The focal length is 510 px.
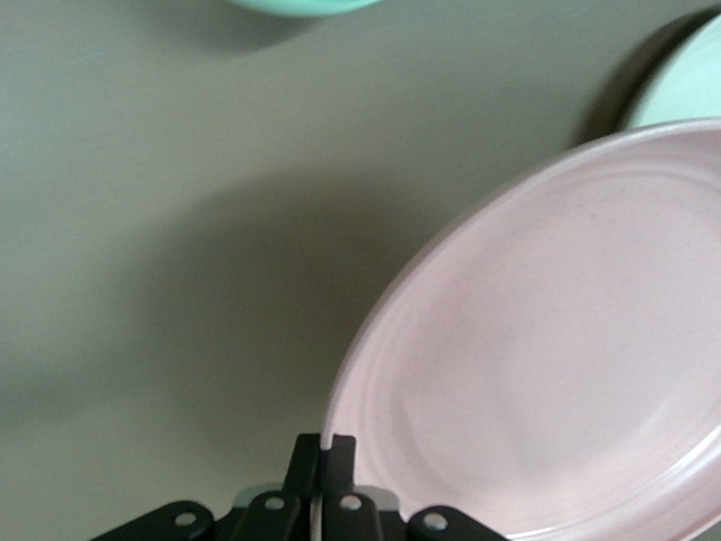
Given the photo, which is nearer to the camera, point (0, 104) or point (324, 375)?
point (0, 104)

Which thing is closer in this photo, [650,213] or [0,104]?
[650,213]

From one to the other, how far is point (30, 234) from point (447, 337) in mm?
201

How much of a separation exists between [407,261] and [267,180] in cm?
9.4

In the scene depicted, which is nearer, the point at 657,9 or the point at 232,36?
the point at 232,36

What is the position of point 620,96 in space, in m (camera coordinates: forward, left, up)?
(0.304, -0.153, 0.102)

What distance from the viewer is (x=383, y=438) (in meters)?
0.162

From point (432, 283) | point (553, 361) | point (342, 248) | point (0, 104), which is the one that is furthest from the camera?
point (342, 248)

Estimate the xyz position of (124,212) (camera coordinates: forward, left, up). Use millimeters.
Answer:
(245, 114, 28)

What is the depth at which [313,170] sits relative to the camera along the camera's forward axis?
10.45 inches

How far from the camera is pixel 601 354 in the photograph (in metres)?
0.174

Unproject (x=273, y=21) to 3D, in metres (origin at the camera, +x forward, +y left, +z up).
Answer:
(0.236, 0.040, 0.114)

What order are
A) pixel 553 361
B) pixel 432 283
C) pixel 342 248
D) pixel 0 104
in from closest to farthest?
pixel 432 283
pixel 553 361
pixel 0 104
pixel 342 248

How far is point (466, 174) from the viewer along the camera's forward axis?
0.292 m

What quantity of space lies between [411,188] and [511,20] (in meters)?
0.100

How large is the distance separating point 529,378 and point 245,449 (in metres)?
0.204

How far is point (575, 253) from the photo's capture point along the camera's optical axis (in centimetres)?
15.4

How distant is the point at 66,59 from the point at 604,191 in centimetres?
21.8

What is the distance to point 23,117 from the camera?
8.64 inches

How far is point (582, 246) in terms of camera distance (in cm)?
15.3

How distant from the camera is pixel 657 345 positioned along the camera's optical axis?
17.9 centimetres

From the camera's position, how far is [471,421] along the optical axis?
172mm

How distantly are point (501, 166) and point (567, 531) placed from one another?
191 millimetres
